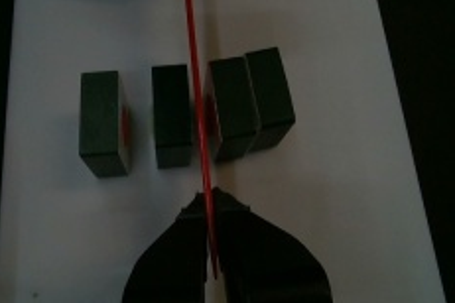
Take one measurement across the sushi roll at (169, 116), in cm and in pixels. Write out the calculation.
Real span ≈ 1.7 cm
Opposite edges: (153, 117), (189, 116)
Span in pixels = sqrt((189 - 153)^2 + (117 - 116)^2) = 36 px
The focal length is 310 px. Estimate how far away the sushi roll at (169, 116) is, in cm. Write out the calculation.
Depth = focal length * real span / span in pixels = 310 * 1.7 / 36 = 14.6 cm
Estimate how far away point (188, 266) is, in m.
0.080
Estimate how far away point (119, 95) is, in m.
0.143
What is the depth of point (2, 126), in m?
0.177
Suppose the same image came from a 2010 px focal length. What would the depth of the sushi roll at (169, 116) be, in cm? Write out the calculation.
Depth = focal length * real span / span in pixels = 2010 * 1.7 / 36 = 94.9 cm
